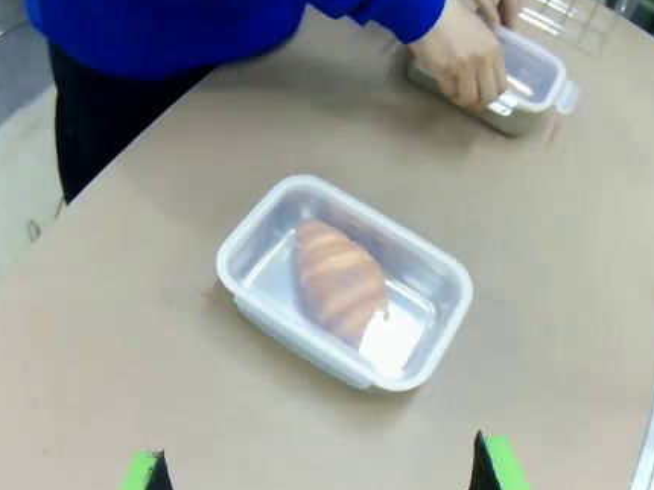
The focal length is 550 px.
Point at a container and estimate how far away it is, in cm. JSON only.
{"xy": [260, 260], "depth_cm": 49.5}
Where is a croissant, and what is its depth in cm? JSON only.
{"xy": [342, 280], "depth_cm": 45.2}
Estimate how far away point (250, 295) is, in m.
0.42
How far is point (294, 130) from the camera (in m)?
0.58
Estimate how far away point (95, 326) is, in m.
0.45
